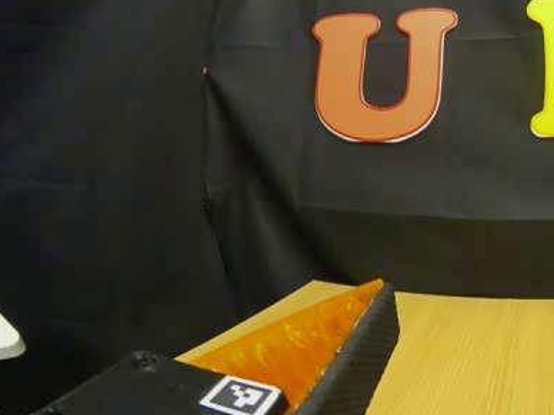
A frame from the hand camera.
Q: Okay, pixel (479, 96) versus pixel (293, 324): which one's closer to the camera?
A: Pixel (293, 324)
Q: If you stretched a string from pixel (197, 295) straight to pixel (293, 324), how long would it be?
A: ~38.5 in
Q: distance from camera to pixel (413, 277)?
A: ~34.9 in
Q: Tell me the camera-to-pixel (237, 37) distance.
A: ~40.0 in
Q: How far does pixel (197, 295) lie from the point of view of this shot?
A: ~42.3 in
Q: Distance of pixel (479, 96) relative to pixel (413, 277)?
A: ~17.0 in
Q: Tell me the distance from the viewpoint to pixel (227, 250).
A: ~43.7 in
